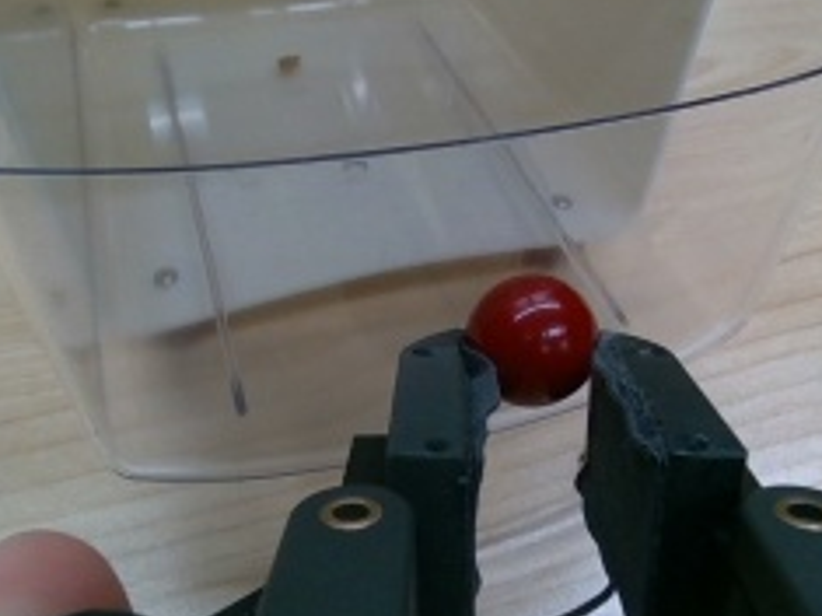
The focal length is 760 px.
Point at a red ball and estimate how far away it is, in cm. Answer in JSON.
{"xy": [533, 337], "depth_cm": 10.7}
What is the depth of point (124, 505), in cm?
14.9
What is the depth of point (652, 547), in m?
0.080
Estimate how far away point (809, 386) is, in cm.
18.3
